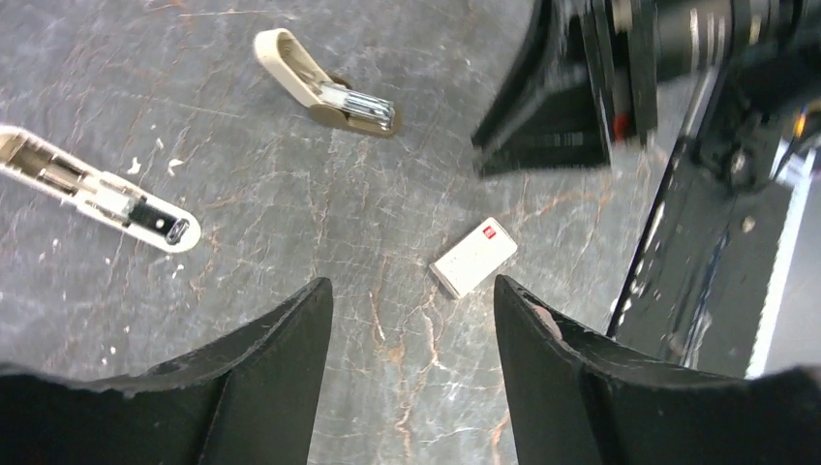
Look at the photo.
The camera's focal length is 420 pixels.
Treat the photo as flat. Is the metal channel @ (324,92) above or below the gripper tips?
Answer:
The metal channel @ (324,92) appears above the gripper tips in the photo.
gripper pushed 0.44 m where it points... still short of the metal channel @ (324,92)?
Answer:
no
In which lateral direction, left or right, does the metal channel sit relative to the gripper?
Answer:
I'm going with left.
